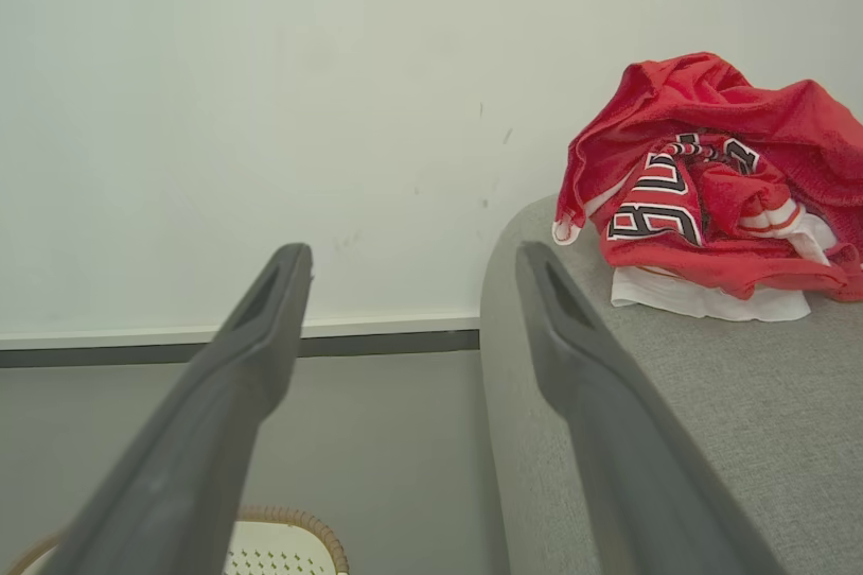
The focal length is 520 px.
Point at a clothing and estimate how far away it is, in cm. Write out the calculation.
Pixel: (735, 184)
Edges: (742, 300), (800, 83)
Apparent size = √((800 - 742)² + (300 - 83)²) = 225 px
Physical size ≈ 13.6 cm
Depth = focal length · physical size / apparent size = 520 · 13.6 / 225 = 31.4 cm
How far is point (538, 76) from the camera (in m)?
0.62
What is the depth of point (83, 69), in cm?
62.5
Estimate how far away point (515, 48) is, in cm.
60.5
